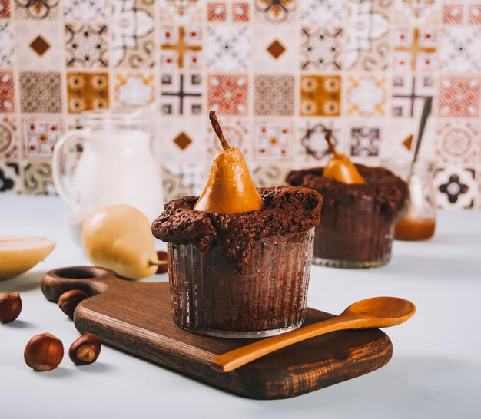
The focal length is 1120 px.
[request] What is the distance between the camera and the background chocolate cake near x=354, y=216? Tell me briefly.
[reply] Approximately 35.8 inches.
[request] What is the distance between the camera and the chocolate cake in glass cup near x=238, y=252? Tell me briefly.
[reply] Approximately 25.9 inches.
[request] What is the distance between the camera and the dark brown chocolate crust near x=240, y=225? Tell me briefly.
[reply] Approximately 25.9 inches.
[request] What is the distance between the camera and the wooden spoon near x=343, y=321? Tell me briefly.
[reply] Approximately 26.2 inches.
